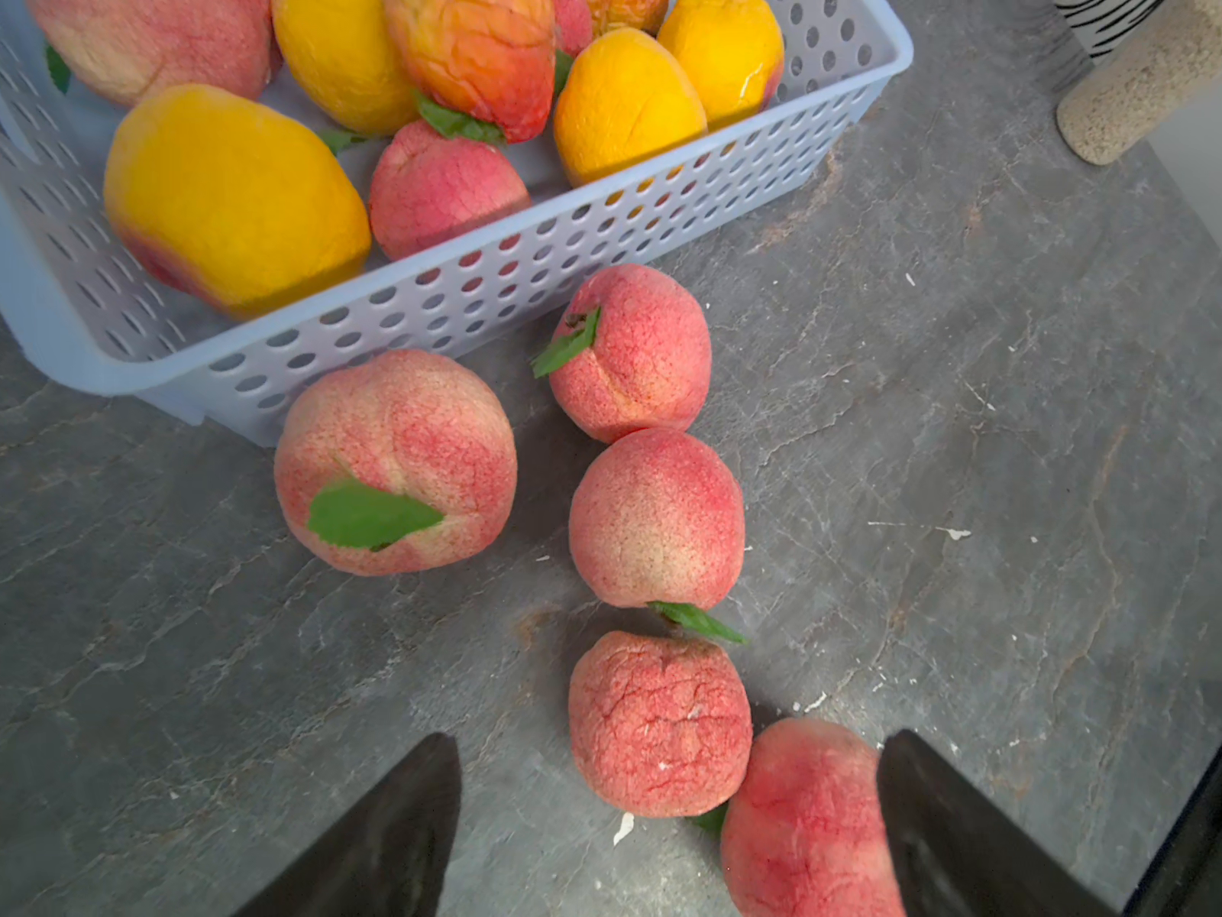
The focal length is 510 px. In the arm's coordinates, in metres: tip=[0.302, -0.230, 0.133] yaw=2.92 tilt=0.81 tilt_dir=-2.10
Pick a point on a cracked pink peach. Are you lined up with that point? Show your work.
Cracked pink peach: at (659, 721)
Spot straight below the gripper: (589, 698)
Offset right in the picture ≈ 0.023 m
Offset up in the picture ≈ -0.007 m
Picture right, in the arm's axes = (cos(yaw), sin(yaw)) = (cos(2.92), sin(2.92)) = (-0.976, 0.220)
Picture up, in the arm's axes = (-sin(yaw), cos(yaw)) = (-0.220, -0.976)
Move = offset right · picture right + offset up · picture up = 0.023 · (-0.976, 0.220) + (-0.007) · (-0.220, -0.976) = (-0.021, 0.012) m
Target = tip + move = (0.302, -0.230) + (-0.021, 0.012) = (0.281, -0.218) m
Distance to move = √((-0.021)² + 0.012²) = 0.024 m
Lined up (within 0.02 m)? 0.024 ≥ 0.02, so no
